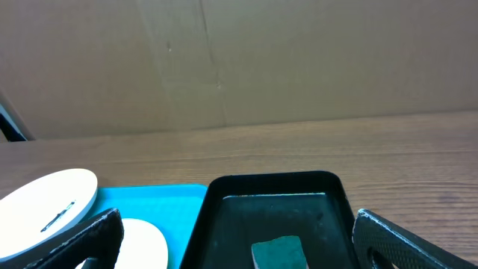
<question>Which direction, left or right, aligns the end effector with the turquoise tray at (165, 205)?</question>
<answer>Left</answer>
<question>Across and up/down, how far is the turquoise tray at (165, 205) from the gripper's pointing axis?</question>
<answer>11.8 cm left and 19.9 cm down</answer>
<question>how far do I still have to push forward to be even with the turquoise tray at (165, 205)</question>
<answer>23.6 cm</answer>
